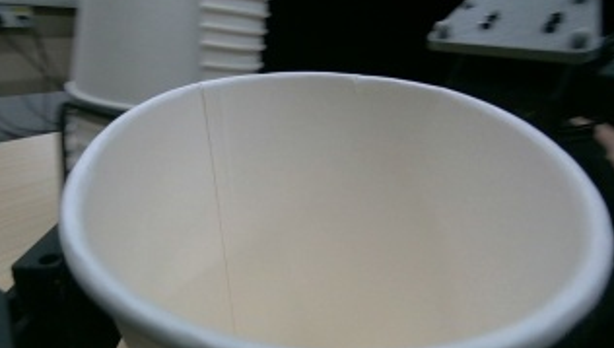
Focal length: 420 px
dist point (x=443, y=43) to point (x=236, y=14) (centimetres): 18
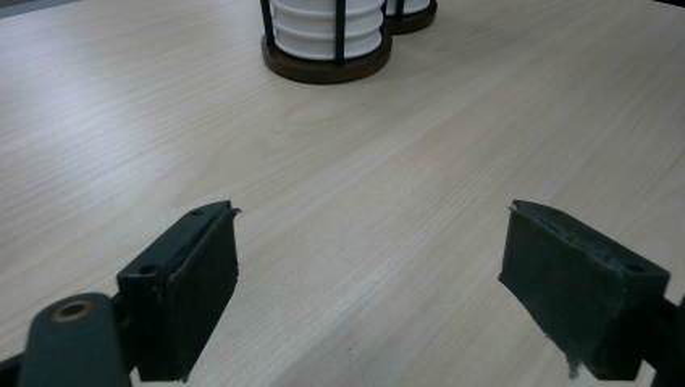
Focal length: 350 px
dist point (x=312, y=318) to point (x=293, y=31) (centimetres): 19
